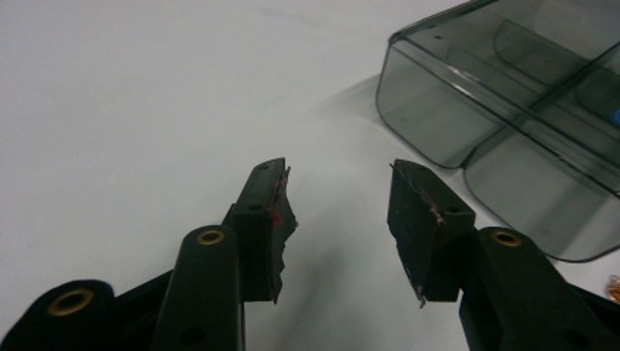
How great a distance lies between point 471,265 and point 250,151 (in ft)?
0.398

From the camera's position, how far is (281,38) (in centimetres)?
23.0

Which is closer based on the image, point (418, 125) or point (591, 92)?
point (418, 125)

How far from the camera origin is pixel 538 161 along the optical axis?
13.1 centimetres

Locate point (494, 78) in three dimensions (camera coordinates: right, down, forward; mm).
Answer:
(125, -66, 213)

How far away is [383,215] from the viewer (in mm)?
147

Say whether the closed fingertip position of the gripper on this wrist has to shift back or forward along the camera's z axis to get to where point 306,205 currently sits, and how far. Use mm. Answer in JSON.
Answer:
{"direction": "forward", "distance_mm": 34}

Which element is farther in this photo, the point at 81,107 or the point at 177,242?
the point at 81,107

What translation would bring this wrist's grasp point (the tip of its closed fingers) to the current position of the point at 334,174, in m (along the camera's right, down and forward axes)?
(0.002, -0.008, 0.046)

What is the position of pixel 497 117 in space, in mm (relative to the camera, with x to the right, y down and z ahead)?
(75, -23, 126)

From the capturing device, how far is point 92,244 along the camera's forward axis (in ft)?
0.426

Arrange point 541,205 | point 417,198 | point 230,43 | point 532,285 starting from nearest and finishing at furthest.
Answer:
point 532,285
point 417,198
point 541,205
point 230,43

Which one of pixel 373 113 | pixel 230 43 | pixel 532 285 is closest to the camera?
pixel 532 285

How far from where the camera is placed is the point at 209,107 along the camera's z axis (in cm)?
18.3

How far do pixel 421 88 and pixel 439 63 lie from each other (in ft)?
0.047

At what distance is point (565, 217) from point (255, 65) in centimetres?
18.6

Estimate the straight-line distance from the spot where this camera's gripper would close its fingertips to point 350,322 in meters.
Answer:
0.048

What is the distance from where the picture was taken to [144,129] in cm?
17.0

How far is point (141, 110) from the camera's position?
0.583 feet

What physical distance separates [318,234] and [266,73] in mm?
117

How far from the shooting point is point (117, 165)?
15.4 centimetres

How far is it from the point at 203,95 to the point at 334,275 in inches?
5.08

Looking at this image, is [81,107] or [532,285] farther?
[81,107]

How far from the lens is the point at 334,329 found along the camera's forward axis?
0.117m

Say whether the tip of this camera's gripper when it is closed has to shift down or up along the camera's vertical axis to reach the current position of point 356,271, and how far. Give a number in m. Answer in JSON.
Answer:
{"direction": "down", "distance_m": 0.032}

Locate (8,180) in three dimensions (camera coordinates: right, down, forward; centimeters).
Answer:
(-13.9, 0.2, 14.5)

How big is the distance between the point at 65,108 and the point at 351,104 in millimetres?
162
